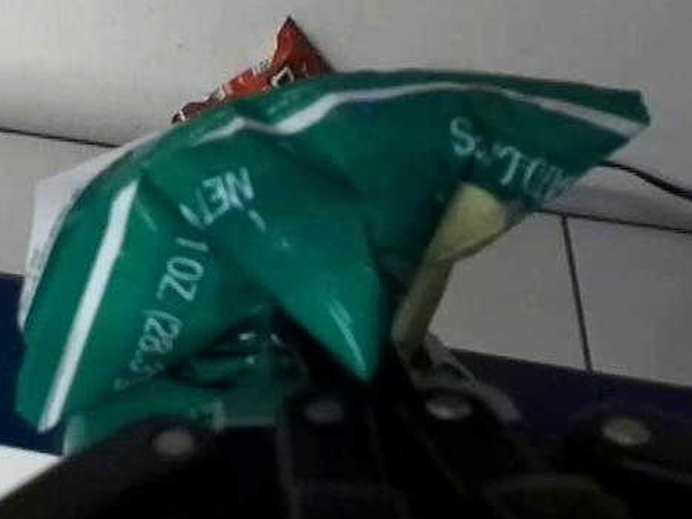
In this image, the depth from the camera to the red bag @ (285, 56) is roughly 897 mm.
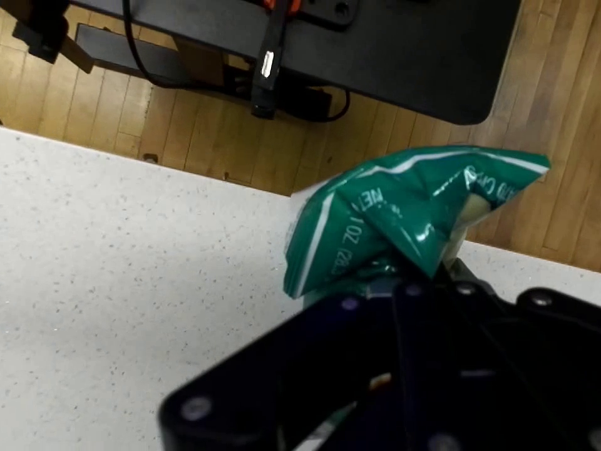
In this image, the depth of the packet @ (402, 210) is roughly 133 mm.
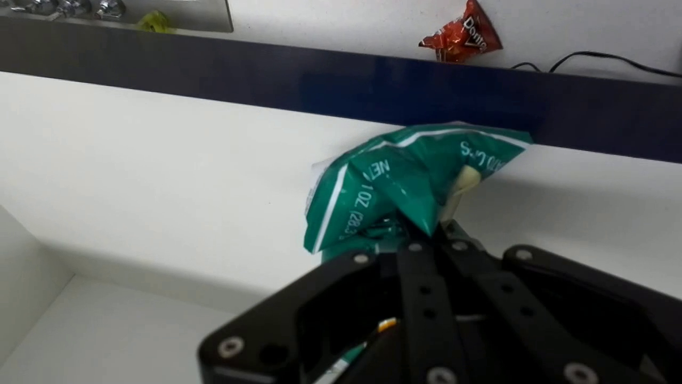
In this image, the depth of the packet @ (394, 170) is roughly 136 mm.
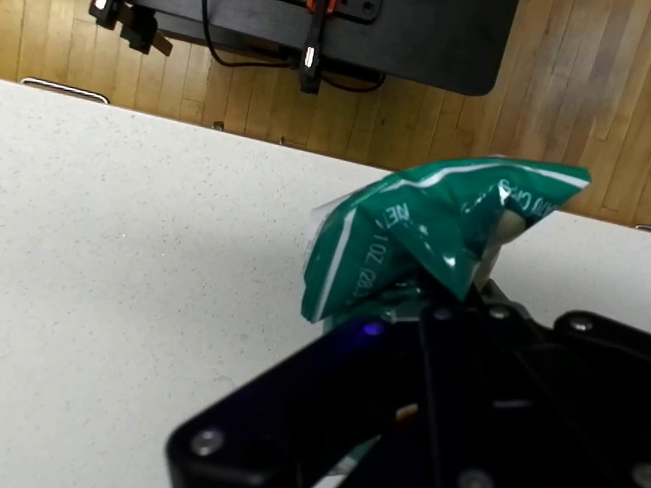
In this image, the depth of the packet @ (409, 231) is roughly 134 mm.
